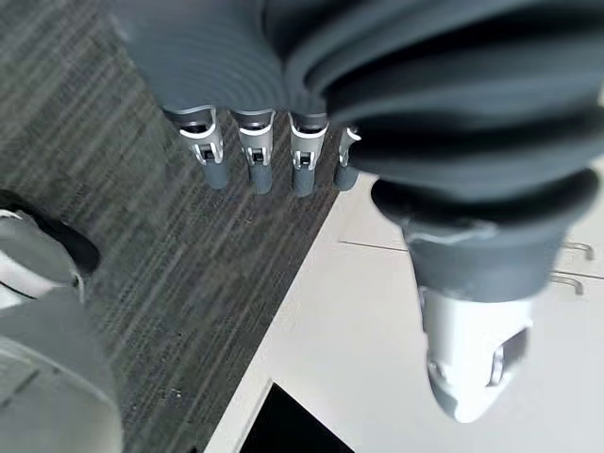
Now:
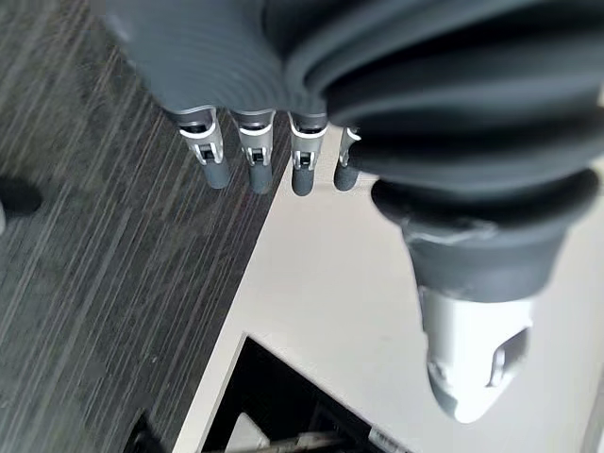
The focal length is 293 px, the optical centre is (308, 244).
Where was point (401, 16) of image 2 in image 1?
on the gripper
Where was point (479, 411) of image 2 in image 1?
on the gripper
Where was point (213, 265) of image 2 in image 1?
[247, 306]
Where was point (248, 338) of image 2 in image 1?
[275, 384]
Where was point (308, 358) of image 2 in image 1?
[337, 414]
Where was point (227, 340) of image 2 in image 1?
[252, 382]
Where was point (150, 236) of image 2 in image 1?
[197, 272]
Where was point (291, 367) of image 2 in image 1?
[318, 423]
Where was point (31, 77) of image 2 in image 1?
[127, 125]
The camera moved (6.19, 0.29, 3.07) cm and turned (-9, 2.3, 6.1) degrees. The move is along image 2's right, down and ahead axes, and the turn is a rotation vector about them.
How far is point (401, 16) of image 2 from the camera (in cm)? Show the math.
Same point in image 1: it moves with the camera, so can't triangulate
Depth by eye ≈ 3.9 cm
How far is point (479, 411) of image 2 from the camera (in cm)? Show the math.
Same point in image 1: it moves with the camera, so can't triangulate
Depth by eye ≈ 7.8 cm
